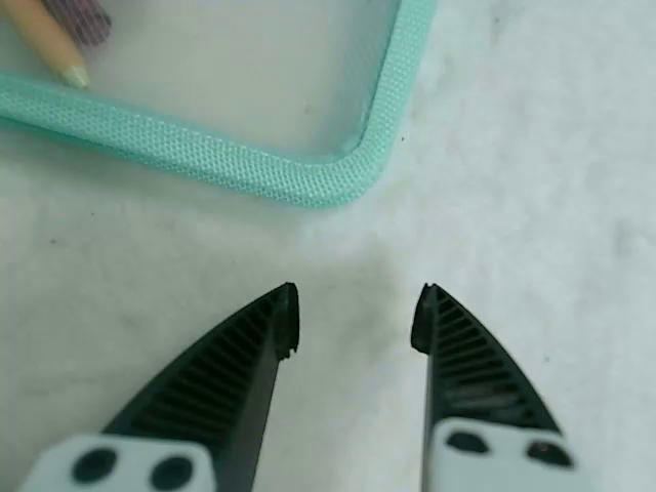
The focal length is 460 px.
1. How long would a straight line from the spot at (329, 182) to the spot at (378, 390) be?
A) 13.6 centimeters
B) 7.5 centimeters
B
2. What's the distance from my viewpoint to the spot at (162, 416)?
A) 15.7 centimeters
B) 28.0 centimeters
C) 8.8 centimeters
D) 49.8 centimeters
C
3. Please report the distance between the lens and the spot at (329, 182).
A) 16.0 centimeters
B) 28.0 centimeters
A
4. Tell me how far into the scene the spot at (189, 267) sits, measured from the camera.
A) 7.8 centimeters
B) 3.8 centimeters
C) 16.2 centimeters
C
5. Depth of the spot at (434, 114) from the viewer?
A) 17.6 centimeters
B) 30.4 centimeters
A
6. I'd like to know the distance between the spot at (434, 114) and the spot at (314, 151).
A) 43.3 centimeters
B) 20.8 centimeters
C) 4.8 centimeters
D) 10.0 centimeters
C
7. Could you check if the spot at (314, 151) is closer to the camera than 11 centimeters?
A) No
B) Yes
A
